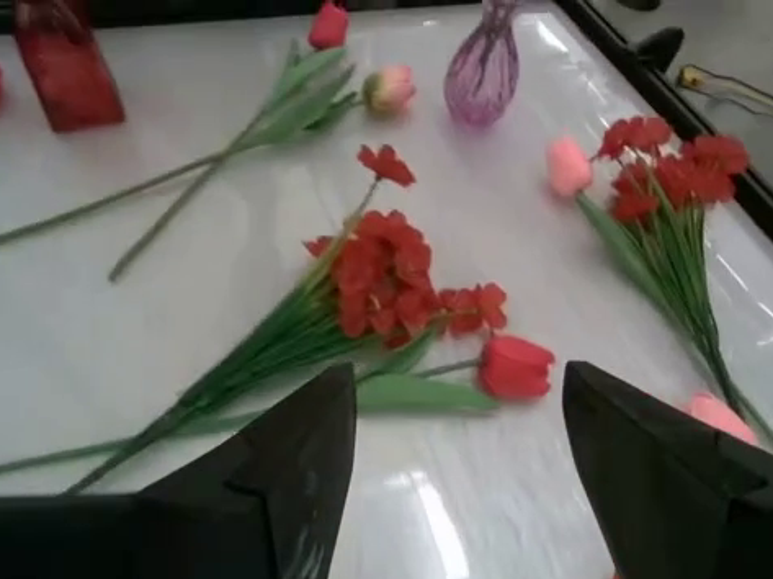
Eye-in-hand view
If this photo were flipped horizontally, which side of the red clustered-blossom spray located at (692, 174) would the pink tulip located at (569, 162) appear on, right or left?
right
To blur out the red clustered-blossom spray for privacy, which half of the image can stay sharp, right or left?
left
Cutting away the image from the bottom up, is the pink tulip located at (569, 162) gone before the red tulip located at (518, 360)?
no
